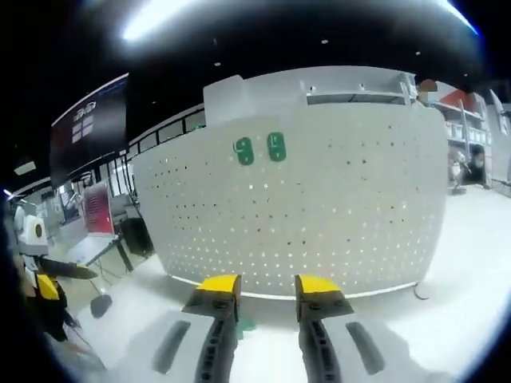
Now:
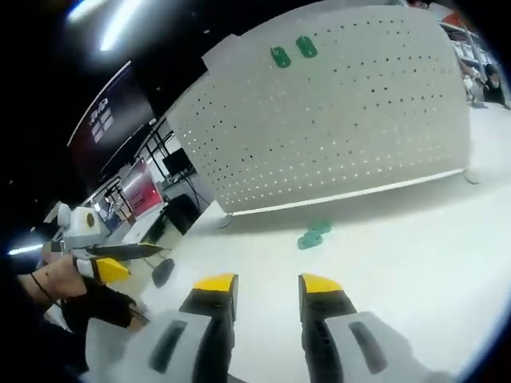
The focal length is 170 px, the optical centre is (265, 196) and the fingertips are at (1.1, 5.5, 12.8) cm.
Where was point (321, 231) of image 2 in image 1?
[244, 328]
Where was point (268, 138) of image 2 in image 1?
[219, 222]
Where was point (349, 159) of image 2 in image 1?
[301, 260]
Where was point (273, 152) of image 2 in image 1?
[222, 234]
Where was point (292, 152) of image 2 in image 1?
[242, 241]
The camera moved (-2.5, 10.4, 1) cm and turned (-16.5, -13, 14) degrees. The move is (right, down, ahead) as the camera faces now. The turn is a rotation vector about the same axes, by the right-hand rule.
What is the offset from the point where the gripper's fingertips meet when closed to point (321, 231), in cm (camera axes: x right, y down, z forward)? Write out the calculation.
In image 1: (244, 328)
Lens distortion: too large to triangulate
Depth ≈ 29.7 cm
Right of the camera ≈ 10.5 cm
Down from the camera ≈ 6.6 cm
Offset = (right, down, depth) - fingertips = (10.5, 6.6, 29.7) - (1.1, 5.5, 12.8) = (9.4, 1.1, 16.9) cm
Is that point where the fingertips would close? no
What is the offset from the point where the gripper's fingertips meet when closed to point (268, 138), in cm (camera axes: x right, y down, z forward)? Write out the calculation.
In image 1: (219, 222)
Lens distortion: too large to triangulate
Depth ≈ 33.2 cm
Right of the camera ≈ 0.7 cm
Down from the camera ≈ -11.8 cm
Offset = (right, down, depth) - fingertips = (0.7, -11.8, 33.2) - (1.1, 5.5, 12.8) = (-0.4, -17.3, 20.4) cm
Is that point where the fingertips would close? no
